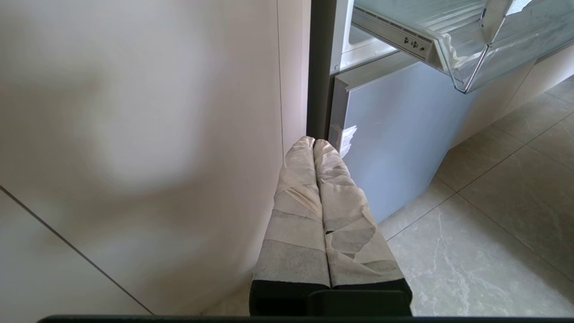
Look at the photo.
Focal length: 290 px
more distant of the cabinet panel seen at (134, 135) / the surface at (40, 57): The cabinet panel seen at (134, 135)
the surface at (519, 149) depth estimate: 148.2 centimeters
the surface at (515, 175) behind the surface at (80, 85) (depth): 100.3 centimeters
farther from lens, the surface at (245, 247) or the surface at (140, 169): The surface at (245, 247)
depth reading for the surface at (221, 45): 44.9 centimeters
